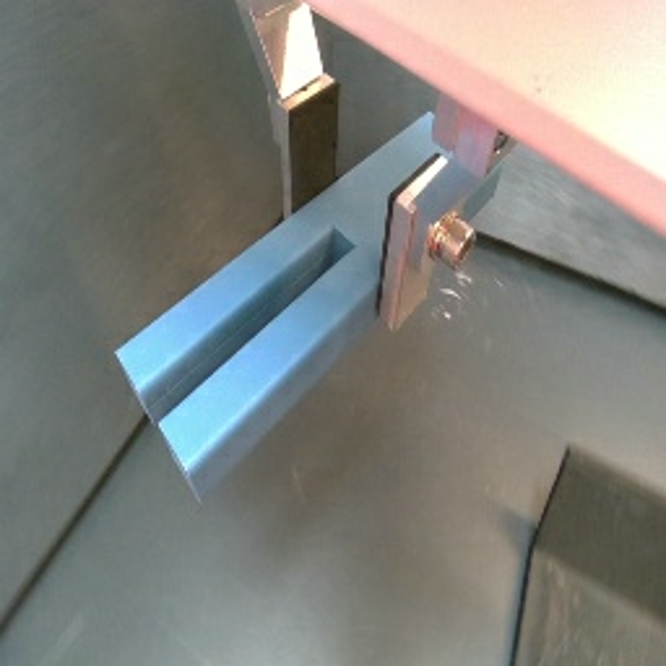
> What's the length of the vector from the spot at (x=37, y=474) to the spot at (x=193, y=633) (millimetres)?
96 millimetres.
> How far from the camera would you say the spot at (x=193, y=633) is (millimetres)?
186 millimetres.
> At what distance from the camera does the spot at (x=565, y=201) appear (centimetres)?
26.7 centimetres.
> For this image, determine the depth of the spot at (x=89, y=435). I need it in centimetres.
21.3 centimetres.
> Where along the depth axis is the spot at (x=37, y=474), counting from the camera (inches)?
7.8 inches.
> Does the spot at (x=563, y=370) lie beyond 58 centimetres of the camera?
Nope.
